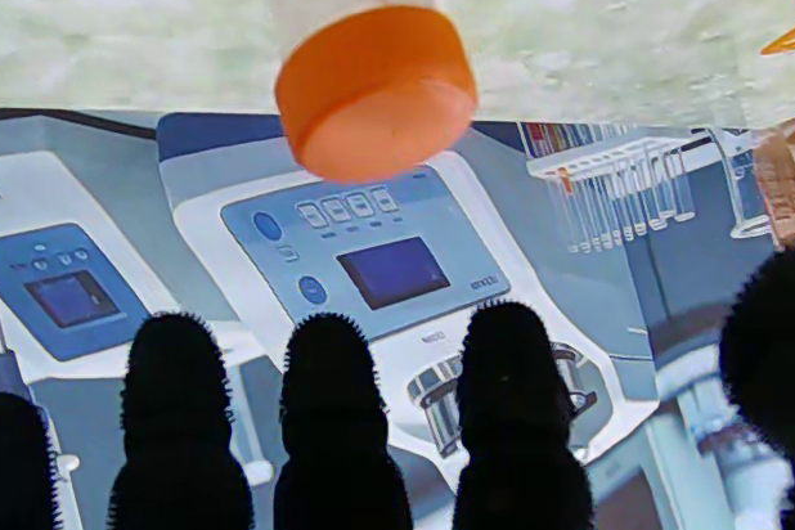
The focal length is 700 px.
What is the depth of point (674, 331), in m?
1.122
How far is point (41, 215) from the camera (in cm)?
51.2
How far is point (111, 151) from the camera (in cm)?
55.4
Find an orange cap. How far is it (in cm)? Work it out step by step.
Position in the image: (377, 88)
Opposite edges: (283, 125), (468, 64)
Apparent size = sqrt((468 - 283)^2 + (125 - 64)^2) = 195 px
True size ≈ 3.3 cm
Depth = focal length * true size / apparent size = 700 * 3.3 / 195 = 11.8 cm
